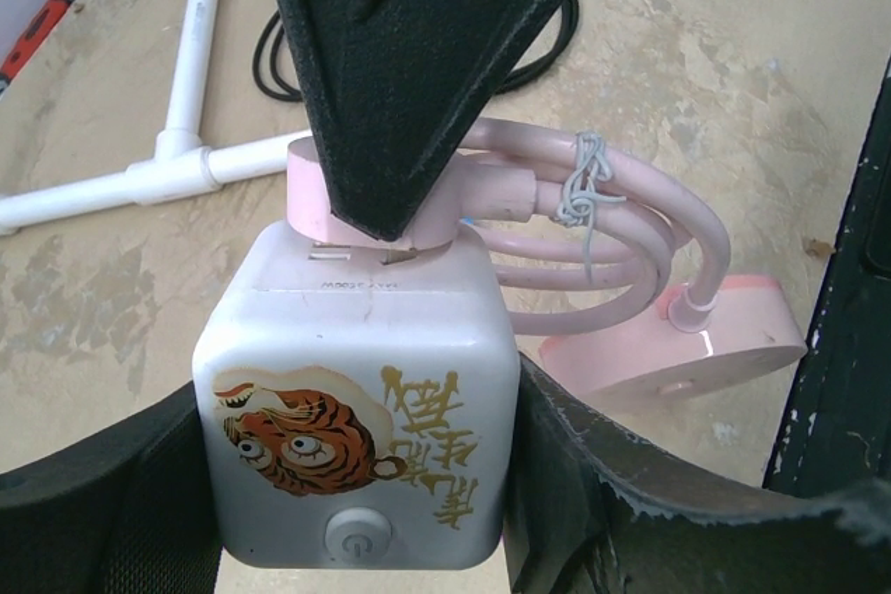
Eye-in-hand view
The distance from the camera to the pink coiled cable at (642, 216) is 13.6 cm.
